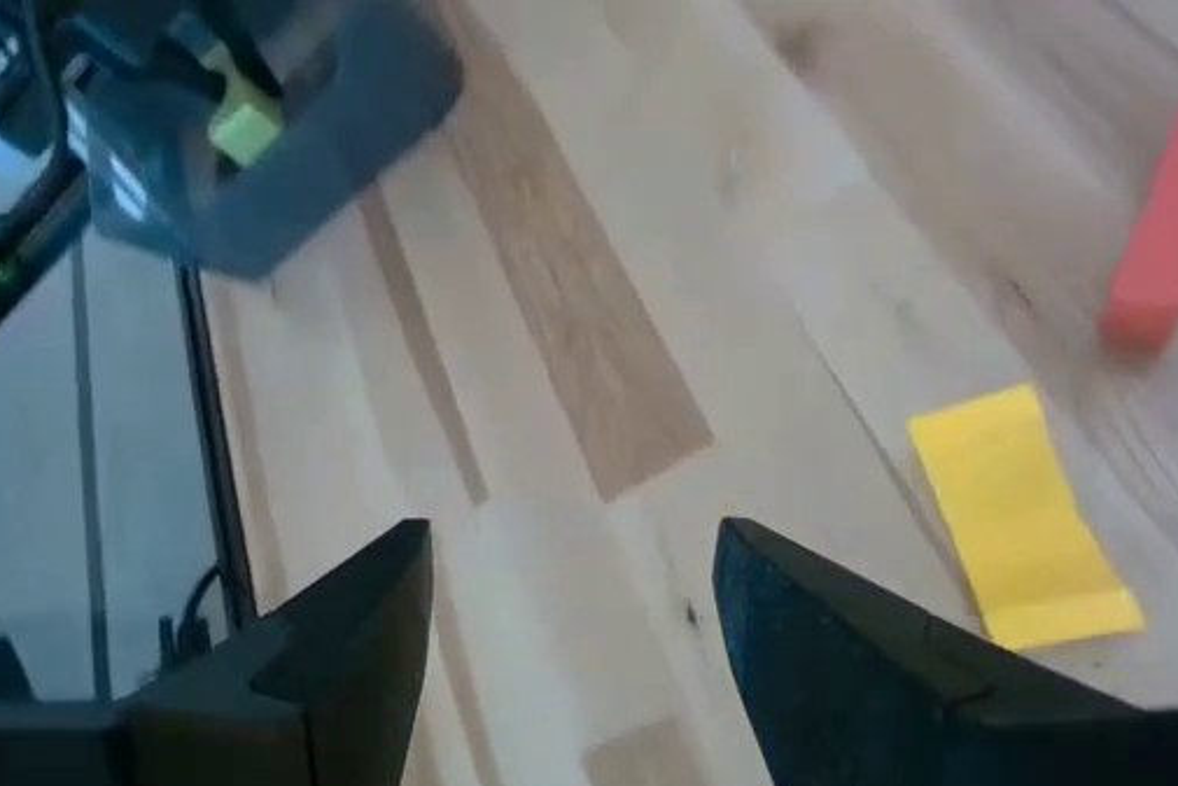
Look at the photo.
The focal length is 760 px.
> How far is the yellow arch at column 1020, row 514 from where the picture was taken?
191mm
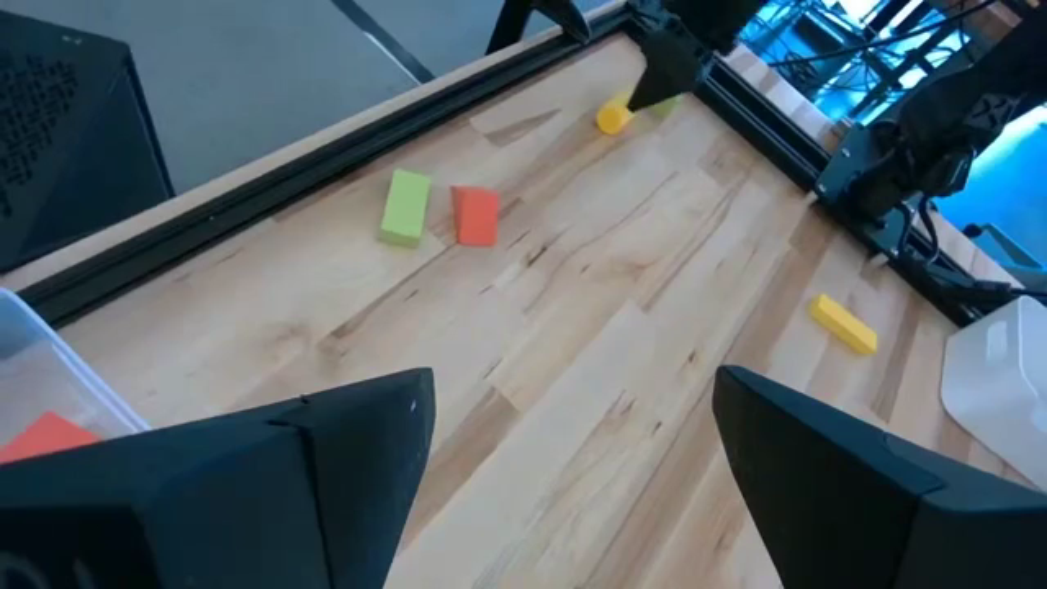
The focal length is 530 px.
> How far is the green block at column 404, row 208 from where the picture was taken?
401mm
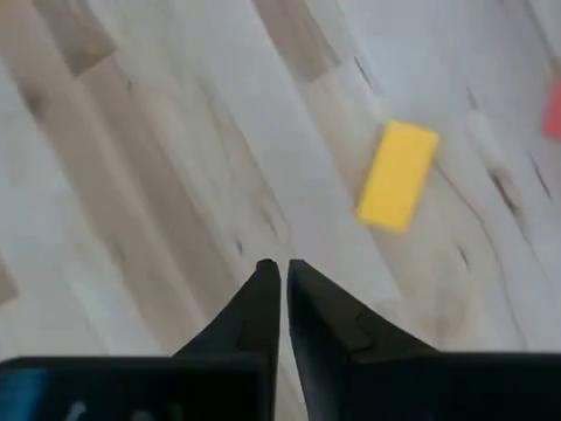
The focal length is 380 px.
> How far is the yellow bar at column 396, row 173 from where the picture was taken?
219mm
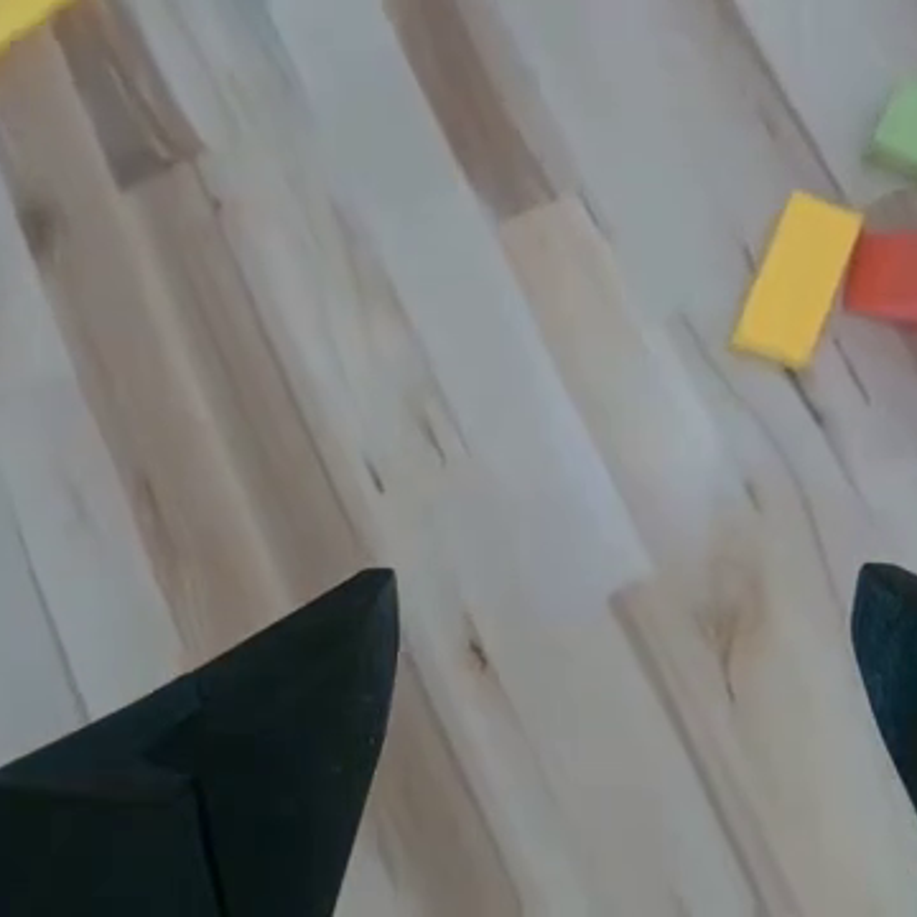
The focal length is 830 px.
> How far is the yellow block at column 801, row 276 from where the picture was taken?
306mm
